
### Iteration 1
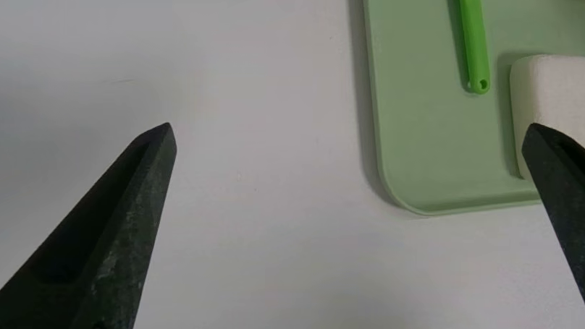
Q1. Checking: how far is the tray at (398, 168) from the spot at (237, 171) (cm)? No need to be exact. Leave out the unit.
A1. 10

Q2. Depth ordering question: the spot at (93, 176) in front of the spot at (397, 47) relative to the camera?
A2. Yes.

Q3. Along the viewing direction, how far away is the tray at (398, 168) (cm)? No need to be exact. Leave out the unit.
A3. 30


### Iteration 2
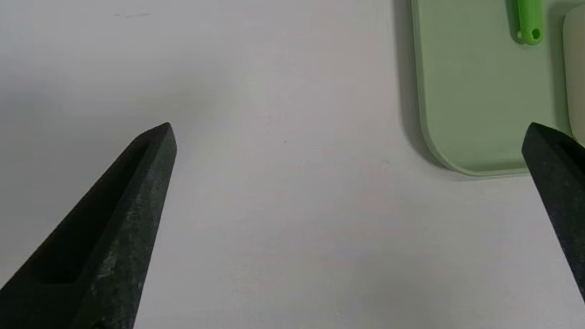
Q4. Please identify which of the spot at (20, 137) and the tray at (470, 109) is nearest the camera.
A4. spot at (20, 137)

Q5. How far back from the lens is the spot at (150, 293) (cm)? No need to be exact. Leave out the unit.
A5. 24

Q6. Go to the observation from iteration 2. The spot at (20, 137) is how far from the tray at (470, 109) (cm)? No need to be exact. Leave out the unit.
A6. 24

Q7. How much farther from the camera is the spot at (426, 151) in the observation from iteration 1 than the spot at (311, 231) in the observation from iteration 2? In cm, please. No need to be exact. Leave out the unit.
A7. 5

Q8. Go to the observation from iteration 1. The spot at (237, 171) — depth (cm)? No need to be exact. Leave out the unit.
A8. 28

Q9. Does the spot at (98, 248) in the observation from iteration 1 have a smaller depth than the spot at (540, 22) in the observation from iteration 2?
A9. Yes.

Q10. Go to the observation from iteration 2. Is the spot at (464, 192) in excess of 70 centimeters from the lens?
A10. No.

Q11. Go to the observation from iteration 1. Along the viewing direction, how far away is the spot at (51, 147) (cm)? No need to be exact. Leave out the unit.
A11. 26

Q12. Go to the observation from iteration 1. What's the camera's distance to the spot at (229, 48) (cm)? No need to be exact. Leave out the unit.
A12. 28

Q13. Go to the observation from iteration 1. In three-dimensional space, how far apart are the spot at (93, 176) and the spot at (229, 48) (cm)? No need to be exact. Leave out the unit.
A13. 11

